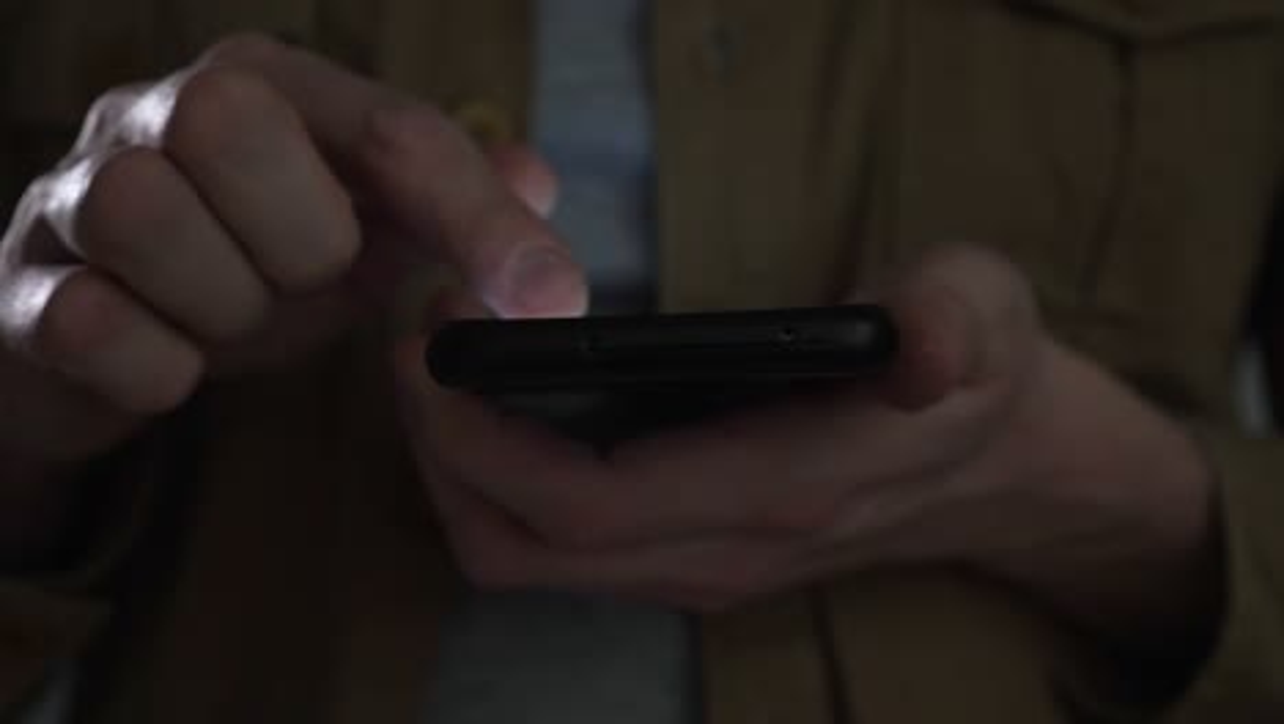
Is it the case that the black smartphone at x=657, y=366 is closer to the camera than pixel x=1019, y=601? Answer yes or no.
yes
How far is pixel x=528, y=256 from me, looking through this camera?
~16.1 in
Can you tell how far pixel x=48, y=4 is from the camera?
~20.5 in
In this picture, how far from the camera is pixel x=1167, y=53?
~21.3 in
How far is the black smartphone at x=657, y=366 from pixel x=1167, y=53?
~8.5 in
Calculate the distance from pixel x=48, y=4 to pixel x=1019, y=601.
~9.9 in
